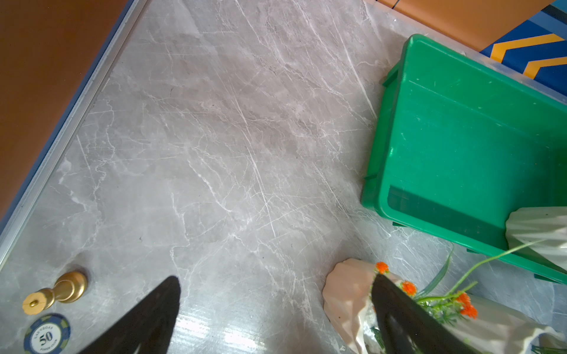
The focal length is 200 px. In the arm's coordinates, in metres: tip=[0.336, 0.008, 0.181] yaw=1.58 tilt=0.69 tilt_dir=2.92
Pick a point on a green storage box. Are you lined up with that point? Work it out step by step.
Green storage box: pixel (469, 155)
Spot straight below the gripper: (254, 243)
Offset right in the picture ≈ 0.353 m
Offset up in the picture ≈ 0.123 m
Picture right, in the arm's axes = (cos(yaw), sin(yaw)) = (cos(1.58), sin(1.58)) = (-0.009, 1.000)
Picture up, in the arm's axes = (-sin(yaw), cos(yaw)) = (-1.000, -0.009)
Move = offset right × picture right + offset up × picture up = 0.353 × (-0.009, 1.000) + 0.123 × (-1.000, -0.009) = (-0.126, 0.352) m
Target = tip + move = (0.336, 0.008) + (-0.126, 0.352) = (0.210, 0.360) m
Length of the move = √((-0.126)² + 0.352²) = 0.374 m
Lined up (within 0.02 m)? 0.374 ≥ 0.02, so no
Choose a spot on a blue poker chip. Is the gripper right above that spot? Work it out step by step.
Blue poker chip: pixel (48, 334)
Spot straight below the gripper: (254, 243)
Offset right in the picture ≈ -0.211 m
Offset up in the picture ≈ -0.080 m
Picture right, in the arm's axes = (cos(yaw), sin(yaw)) = (cos(1.58), sin(1.58)) = (-0.009, 1.000)
Picture up, in the arm's axes = (-sin(yaw), cos(yaw)) = (-1.000, -0.009)
Move = offset right × picture right + offset up × picture up = -0.211 × (-0.009, 1.000) + (-0.080) × (-1.000, -0.009) = (0.082, -0.210) m
Target = tip + move = (0.336, 0.008) + (0.082, -0.210) = (0.418, -0.202) m
Length of the move = √(0.082² + (-0.210)²) = 0.225 m
Lined up (within 0.02 m)? 0.225 ≥ 0.02, so no
